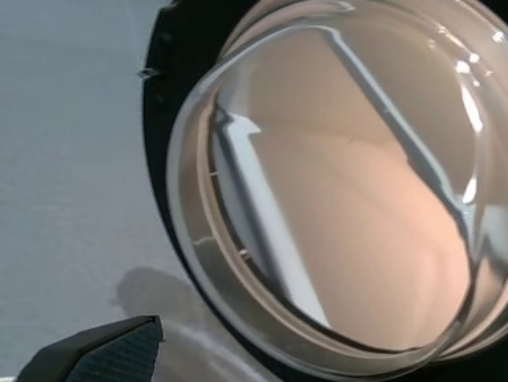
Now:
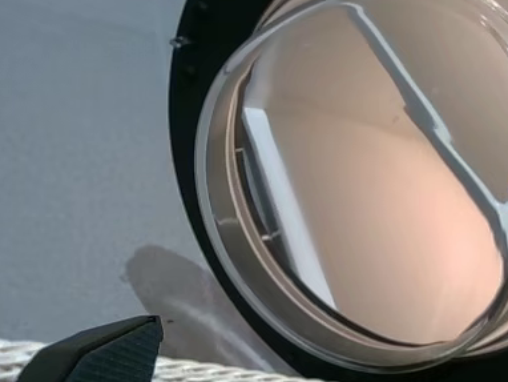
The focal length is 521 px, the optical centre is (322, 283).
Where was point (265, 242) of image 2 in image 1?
[243, 258]
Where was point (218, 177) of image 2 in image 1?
[193, 201]
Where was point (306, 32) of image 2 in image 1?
[264, 59]
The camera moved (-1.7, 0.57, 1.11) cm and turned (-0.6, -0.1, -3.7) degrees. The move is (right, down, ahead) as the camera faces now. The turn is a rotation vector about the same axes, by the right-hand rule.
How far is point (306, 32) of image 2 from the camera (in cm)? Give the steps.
Same point in image 1: (264, 59)
Lens distortion: small
Corrected for the turn = (264, 59) rotated by (0.6, 0.1, 3.7) degrees = (279, 49)
Shift in x = 279 − 306 = -27 px
Pixels from centre = 279 − 322 = -43 px
Depth = (focal length × move right − pixels from centre × move ahead) / shift = (521 × (-1.7) − (-43) × 1.11) / (-27) = (-885.7 − (-47.73)) / (-27) = -837.97 / (-27) = 31.0 cm
